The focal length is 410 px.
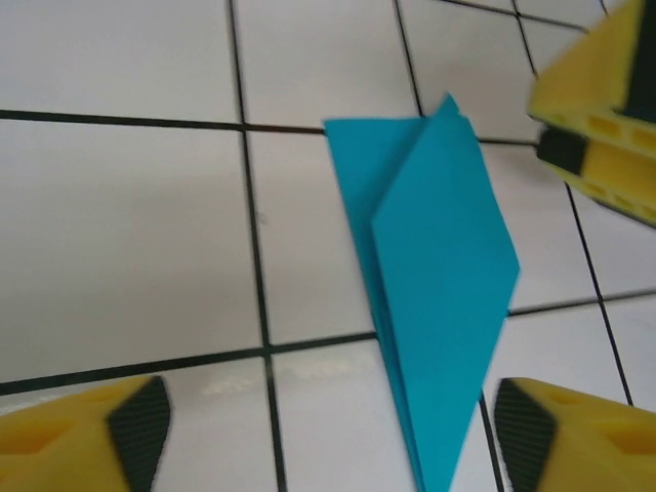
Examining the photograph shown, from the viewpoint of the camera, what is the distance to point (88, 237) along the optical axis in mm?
151

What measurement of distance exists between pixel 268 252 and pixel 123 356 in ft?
0.220

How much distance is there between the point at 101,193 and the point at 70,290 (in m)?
0.039

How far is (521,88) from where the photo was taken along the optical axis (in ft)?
0.854

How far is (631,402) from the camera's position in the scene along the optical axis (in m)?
0.224

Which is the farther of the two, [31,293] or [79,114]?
[79,114]

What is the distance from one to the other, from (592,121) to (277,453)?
16.0cm

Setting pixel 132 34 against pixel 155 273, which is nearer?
pixel 155 273

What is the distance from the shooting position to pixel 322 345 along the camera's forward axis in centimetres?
17.2

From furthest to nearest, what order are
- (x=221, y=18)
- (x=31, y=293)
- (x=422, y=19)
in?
1. (x=422, y=19)
2. (x=221, y=18)
3. (x=31, y=293)

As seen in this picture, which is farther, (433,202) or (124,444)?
(433,202)

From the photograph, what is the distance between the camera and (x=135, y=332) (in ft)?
0.487

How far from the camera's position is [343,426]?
166 mm

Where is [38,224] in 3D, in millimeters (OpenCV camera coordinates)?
(-105, -9, 146)

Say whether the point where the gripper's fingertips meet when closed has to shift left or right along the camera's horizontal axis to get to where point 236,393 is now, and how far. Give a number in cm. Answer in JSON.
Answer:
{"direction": "left", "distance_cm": 3.6}

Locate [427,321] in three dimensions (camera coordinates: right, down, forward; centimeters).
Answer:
(4.8, 3.4, 19.0)

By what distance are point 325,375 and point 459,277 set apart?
0.085m

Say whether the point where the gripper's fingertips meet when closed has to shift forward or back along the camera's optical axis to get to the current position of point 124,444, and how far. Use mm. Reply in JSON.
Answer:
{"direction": "back", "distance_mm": 17}

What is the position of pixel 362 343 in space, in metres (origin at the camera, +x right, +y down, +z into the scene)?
(0.016, 0.042, 0.178)

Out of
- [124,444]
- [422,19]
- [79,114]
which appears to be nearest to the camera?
[124,444]

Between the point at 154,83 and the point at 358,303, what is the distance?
0.132 metres

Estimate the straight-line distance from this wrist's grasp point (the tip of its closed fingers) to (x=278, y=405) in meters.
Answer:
0.074

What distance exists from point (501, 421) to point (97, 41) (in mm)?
204

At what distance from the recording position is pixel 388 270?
189mm

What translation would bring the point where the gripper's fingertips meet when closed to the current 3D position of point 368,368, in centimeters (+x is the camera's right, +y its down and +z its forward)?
(1.7, 1.8, 8.2)

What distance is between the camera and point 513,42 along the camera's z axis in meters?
0.269

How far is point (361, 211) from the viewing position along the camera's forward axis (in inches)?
7.65
